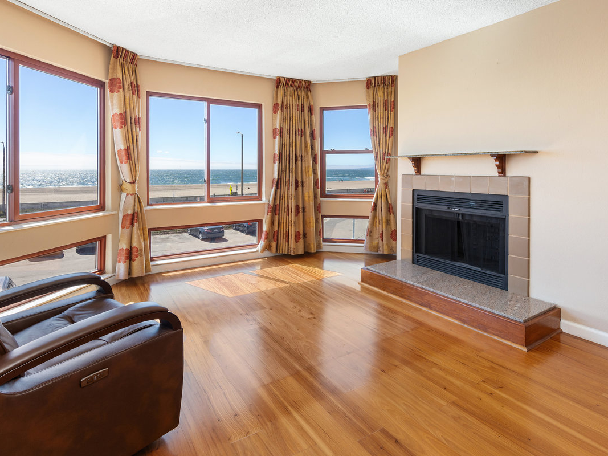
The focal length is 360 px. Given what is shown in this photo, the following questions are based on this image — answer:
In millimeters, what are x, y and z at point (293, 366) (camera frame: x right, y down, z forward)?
(-72, 898, 2321)

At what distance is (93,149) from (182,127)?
1.19 meters

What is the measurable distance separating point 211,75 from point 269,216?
2.03 metres

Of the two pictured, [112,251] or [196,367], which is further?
[112,251]

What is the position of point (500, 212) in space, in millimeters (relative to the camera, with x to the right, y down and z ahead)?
(1767, -141, 3275)

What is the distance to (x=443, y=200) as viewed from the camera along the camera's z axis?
379cm

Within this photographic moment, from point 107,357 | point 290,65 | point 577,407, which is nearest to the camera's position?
point 107,357

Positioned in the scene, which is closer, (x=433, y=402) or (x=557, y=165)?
(x=433, y=402)

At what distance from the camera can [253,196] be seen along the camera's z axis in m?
5.29

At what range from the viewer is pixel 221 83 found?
15.6 ft

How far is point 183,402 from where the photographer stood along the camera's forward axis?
76.3 inches

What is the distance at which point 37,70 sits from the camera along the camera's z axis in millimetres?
3190

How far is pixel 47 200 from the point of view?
11.1ft

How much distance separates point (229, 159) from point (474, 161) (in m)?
3.15

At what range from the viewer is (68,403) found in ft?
4.04

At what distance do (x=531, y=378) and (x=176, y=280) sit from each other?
3.52 m

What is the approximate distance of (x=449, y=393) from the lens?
2048 mm

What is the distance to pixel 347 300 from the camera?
140 inches

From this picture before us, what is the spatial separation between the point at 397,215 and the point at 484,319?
2.21 meters

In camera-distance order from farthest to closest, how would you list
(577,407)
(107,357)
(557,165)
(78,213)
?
(78,213)
(557,165)
(577,407)
(107,357)

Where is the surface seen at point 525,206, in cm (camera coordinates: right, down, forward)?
(186, -18, 306)

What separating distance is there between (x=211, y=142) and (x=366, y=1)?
276 centimetres

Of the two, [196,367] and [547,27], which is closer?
[196,367]
